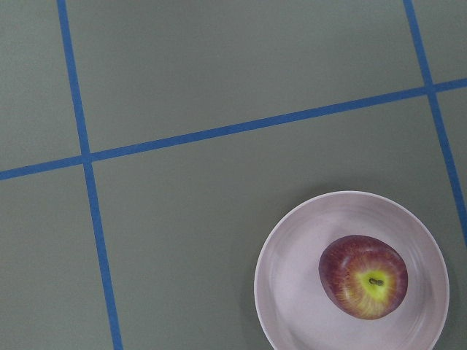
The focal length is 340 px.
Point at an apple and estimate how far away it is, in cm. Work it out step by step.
Position in the image: (363, 277)
Endpoints: (345, 311), (380, 241)
Size in pixels = √((380 - 345)² + (311 - 241)²) = 78 px
Real size ≈ 7.1 cm
Distance = focal length · real size / size in pixels = 340 · 7.1 / 78 = 30.9 cm
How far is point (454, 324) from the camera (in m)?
0.369
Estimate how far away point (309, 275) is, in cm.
37.0
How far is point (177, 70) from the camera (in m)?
0.396
